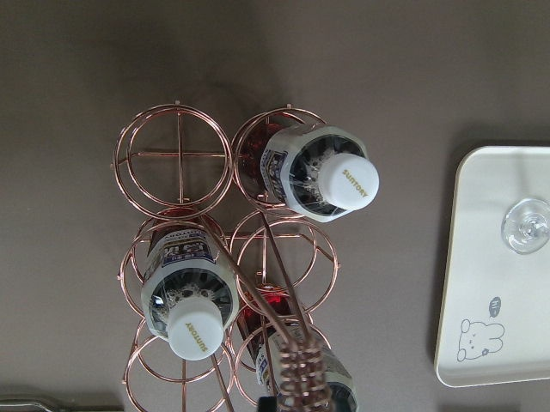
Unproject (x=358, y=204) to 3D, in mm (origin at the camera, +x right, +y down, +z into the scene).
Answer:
(46, -2, 222)

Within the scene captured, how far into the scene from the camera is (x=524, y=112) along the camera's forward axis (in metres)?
0.453

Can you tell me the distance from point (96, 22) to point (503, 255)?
0.515m

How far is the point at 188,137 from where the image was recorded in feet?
1.335

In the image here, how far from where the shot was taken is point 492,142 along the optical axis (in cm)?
45.6

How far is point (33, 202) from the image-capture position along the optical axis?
1.308 feet

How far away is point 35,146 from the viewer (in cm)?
38.8

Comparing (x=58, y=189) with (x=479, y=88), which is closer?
(x=58, y=189)

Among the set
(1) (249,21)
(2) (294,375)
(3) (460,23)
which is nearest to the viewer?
(2) (294,375)

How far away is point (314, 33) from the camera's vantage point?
1.321ft

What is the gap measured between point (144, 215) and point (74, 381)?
0.680 feet

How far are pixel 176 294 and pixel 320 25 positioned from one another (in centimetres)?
30.3

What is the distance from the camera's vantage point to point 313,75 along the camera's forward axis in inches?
16.19

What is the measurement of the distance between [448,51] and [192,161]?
0.296 m

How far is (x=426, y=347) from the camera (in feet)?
1.646

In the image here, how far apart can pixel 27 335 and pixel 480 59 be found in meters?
0.571

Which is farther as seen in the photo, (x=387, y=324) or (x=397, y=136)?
(x=387, y=324)

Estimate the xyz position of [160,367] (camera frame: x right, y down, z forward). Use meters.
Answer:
(-0.131, 0.182, 0.456)

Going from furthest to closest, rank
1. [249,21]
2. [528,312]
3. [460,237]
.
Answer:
[528,312], [460,237], [249,21]

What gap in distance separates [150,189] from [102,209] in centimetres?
5.3

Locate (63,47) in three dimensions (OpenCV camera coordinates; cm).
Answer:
(-19.9, -15.1, 37.3)

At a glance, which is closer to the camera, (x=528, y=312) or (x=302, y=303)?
(x=302, y=303)

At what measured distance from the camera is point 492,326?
50.8 cm
